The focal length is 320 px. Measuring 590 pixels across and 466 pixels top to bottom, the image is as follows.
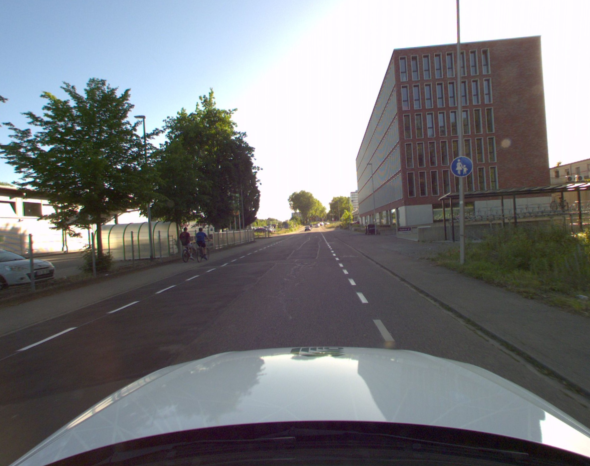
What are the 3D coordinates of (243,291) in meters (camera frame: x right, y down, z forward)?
(-1.17, 1.35, 7.69)

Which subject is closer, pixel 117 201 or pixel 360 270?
pixel 360 270

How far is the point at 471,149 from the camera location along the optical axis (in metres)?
36.3

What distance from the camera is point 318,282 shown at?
28.3 feet

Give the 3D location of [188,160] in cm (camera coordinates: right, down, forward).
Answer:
(-693, -471, 2159)

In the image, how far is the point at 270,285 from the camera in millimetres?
8538

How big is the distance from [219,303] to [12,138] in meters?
9.93

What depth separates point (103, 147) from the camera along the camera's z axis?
43.6ft

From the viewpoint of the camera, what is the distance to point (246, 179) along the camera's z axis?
29797mm

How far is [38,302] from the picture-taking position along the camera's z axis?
883 centimetres

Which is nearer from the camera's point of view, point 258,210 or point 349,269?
point 349,269

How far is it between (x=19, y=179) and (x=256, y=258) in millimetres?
9532

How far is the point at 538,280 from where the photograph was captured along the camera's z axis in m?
6.85

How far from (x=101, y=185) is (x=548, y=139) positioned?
43543 mm

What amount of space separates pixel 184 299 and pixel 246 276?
2988 mm

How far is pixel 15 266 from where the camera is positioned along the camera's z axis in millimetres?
11083

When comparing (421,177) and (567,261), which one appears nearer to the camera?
(567,261)

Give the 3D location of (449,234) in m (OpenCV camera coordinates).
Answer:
(11.18, 0.06, 22.80)

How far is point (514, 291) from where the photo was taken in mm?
6503

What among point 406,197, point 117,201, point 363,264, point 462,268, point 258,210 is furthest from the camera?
point 258,210

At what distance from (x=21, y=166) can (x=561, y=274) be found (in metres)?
16.1

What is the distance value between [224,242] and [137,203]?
53.0ft

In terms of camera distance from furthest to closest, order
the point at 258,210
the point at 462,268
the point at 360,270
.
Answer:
the point at 258,210
the point at 360,270
the point at 462,268
